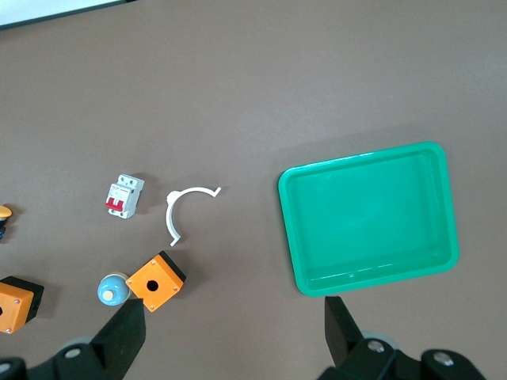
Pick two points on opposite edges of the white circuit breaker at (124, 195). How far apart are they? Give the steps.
True span ≈ 5.6 cm
Opposite edges: (109, 191), (137, 200)
Span in the image = √((137 - 109)² + (200 - 191)²) = 29 px
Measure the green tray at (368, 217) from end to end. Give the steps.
True span ≈ 32.9 cm
Opposite edges: (287, 235), (452, 203)
Span in the image = √((452 - 287)² + (235 - 203)²) = 168 px
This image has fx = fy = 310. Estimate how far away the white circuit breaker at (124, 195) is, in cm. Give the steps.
Depth = focal length × true span / span in the image = 310 × 5.6 / 29 = 59.9 cm
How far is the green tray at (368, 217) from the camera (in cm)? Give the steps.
Depth = focal length × true span / span in the image = 310 × 32.9 / 168 = 60.7 cm
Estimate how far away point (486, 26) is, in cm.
59.7
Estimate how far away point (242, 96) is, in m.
0.605
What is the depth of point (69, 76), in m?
0.600
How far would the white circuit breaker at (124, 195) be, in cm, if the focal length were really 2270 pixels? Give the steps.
Depth = focal length × true span / span in the image = 2270 × 5.6 / 29 = 438.3 cm
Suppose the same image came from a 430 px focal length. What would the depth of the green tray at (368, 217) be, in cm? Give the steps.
Depth = focal length × true span / span in the image = 430 × 32.9 / 168 = 84.2 cm
